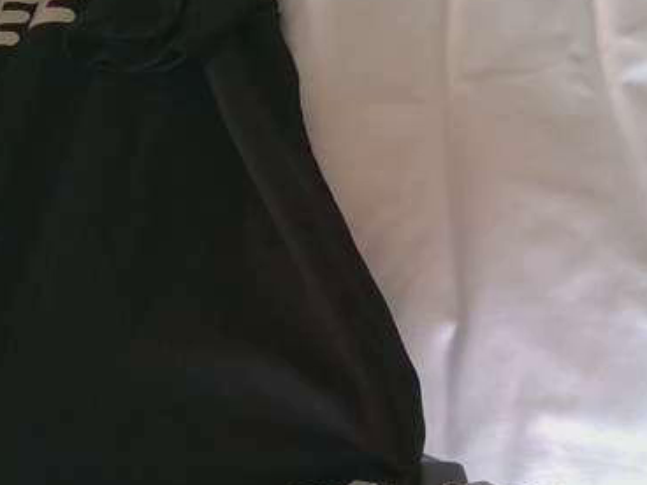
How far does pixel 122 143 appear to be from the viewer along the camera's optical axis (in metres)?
0.36

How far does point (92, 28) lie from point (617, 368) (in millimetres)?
322

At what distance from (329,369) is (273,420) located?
0.03m

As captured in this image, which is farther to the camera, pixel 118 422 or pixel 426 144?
pixel 426 144

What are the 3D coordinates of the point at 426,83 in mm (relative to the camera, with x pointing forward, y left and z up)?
(335, -49, 75)

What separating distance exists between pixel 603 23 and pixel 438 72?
8.1 cm

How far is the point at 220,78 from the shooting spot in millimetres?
359

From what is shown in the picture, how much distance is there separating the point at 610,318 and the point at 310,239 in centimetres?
12.5

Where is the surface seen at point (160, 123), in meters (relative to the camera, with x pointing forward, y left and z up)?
(0.360, 0.081, 0.059)

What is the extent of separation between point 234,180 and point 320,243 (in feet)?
0.22

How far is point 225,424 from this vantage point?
268 millimetres

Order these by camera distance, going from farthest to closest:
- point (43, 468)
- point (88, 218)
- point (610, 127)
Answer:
1. point (88, 218)
2. point (610, 127)
3. point (43, 468)

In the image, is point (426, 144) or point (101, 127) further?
point (101, 127)

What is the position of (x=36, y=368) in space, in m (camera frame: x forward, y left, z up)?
(0.292, 0.120, -0.053)

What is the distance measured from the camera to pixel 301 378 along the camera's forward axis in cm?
26.9

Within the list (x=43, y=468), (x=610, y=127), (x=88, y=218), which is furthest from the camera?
(x=88, y=218)

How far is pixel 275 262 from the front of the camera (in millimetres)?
301

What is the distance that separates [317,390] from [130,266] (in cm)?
10.6

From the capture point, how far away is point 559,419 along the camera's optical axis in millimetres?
248

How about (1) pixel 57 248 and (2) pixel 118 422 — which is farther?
(1) pixel 57 248

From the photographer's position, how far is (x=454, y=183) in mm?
304

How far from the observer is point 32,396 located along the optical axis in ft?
0.94

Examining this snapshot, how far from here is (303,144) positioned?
32.6 centimetres
